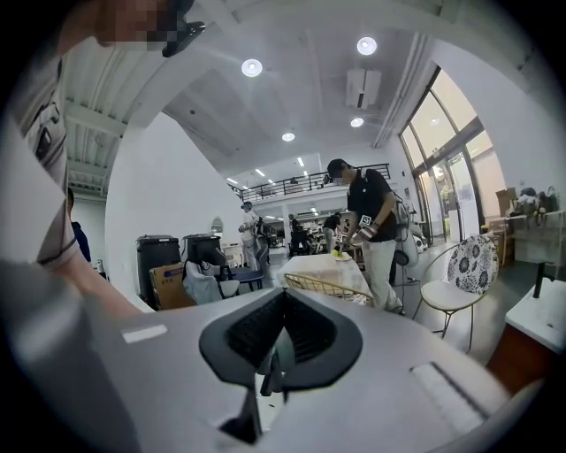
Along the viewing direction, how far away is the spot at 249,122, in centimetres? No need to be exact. It's about 505 cm away.
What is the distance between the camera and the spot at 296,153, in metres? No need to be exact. Depth: 6.87 m.
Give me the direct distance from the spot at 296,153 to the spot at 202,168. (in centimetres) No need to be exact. Roughly 536 cm.
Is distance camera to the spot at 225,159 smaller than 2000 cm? Yes
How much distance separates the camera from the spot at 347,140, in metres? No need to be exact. I'd say 5.94 m.
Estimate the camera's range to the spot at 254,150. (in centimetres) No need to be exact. 688 cm.
